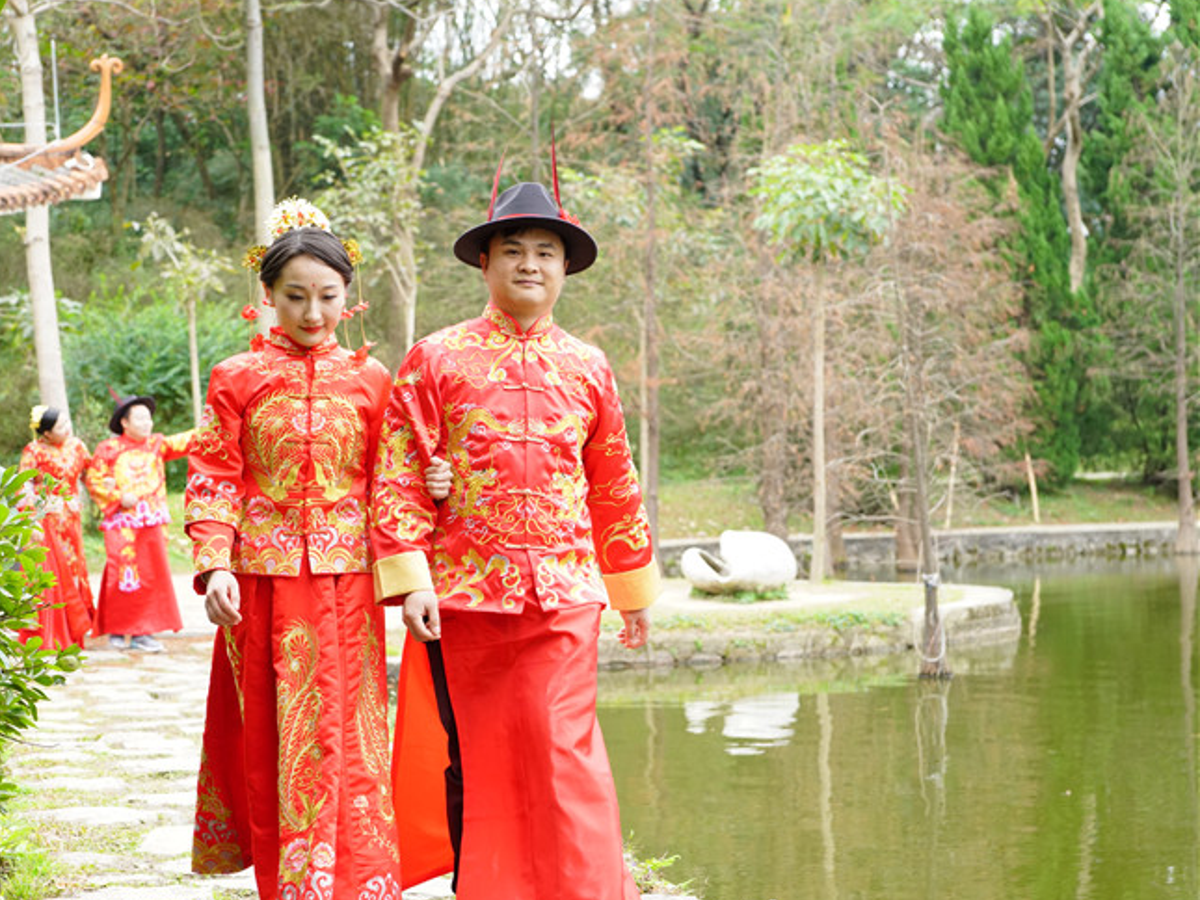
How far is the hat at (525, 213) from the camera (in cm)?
558.0
